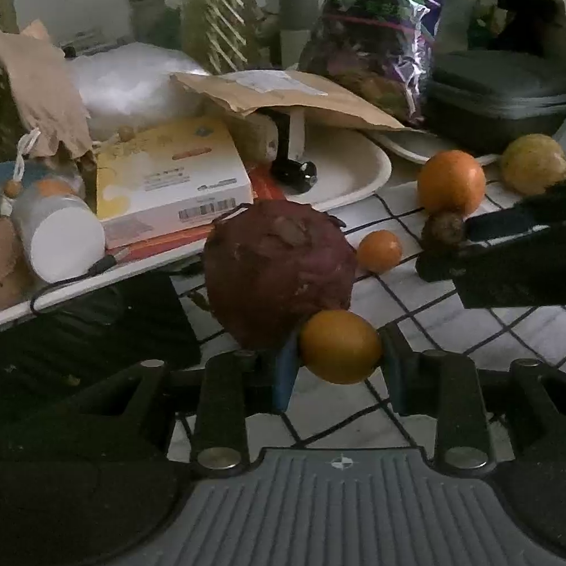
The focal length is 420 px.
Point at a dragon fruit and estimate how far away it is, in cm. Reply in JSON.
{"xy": [280, 272], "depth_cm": 17.8}
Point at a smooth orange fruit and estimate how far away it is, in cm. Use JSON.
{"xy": [340, 346], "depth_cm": 13.6}
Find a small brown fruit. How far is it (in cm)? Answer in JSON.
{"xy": [443, 229], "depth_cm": 27.5}
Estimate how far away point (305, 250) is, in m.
0.185
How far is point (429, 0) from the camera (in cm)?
34.3
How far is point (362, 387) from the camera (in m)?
0.203
